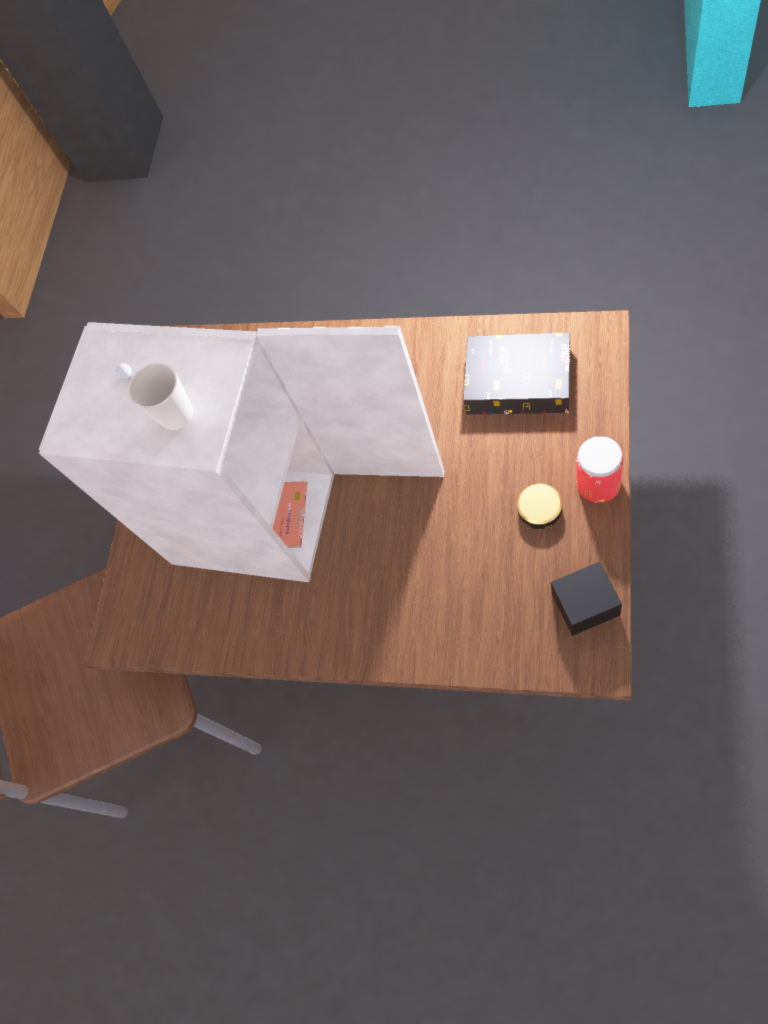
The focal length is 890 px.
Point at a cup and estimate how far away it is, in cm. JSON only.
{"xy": [156, 390], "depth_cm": 135.2}
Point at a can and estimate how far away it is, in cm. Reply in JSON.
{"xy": [539, 506], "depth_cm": 170.3}
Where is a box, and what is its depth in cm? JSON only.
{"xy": [586, 598], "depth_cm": 157.8}
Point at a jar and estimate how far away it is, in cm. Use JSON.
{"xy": [599, 469], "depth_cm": 161.0}
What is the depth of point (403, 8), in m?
3.28
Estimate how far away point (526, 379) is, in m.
1.79
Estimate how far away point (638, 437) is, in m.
2.42
